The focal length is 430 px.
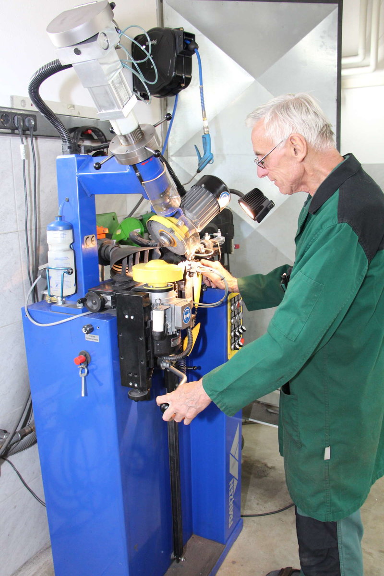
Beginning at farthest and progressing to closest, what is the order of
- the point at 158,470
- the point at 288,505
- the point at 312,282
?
the point at 288,505 > the point at 158,470 > the point at 312,282

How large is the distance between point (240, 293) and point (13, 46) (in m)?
1.18

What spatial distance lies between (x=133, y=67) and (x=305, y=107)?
126 centimetres

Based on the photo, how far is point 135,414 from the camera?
4.59ft

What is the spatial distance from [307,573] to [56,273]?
1.25 metres

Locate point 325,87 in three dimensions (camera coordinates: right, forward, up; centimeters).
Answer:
(72, 233, 109)

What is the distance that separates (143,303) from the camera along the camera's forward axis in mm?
1197

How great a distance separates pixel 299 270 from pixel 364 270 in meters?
0.16

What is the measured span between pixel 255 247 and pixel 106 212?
1.06m

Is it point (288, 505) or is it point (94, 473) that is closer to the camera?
point (94, 473)

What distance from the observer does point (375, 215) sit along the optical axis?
3.58 feet

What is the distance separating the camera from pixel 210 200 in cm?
138

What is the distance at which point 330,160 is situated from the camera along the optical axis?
1243 millimetres

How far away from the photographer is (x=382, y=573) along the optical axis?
1.72 meters

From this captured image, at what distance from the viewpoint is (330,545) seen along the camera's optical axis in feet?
4.33

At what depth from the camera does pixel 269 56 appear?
2.36m

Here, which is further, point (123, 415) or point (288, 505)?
point (288, 505)

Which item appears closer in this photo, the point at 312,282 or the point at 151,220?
the point at 312,282

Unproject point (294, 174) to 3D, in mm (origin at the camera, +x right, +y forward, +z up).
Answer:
(302, 1274, 335)

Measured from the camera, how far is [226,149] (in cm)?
253

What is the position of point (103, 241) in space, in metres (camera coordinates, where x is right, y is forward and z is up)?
(-0.33, 1.61, 0.17)

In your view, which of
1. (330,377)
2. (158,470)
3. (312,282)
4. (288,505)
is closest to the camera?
(312,282)

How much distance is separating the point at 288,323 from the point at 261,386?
0.18 m
